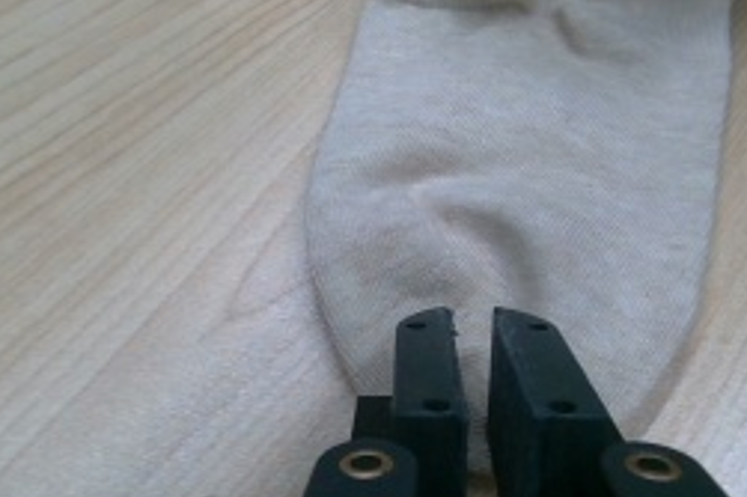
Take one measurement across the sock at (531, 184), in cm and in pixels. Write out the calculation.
Physical size ≈ 7.8 cm
Endpoints: (315, 159), (711, 205)
Size in pixels = √((711 − 315)² + (205 − 159)²) = 399 px
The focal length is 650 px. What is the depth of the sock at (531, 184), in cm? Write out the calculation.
Distance from the camera = focal length × physical size ÷ size in pixels = 650 × 7.8 ÷ 399 = 12.7 cm
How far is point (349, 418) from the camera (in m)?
0.11
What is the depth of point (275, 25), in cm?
15.6
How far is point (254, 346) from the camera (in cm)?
11.9
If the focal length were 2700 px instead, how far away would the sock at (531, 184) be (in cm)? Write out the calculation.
Distance from the camera = focal length × physical size ÷ size in pixels = 2700 × 7.8 ÷ 399 = 52.8 cm
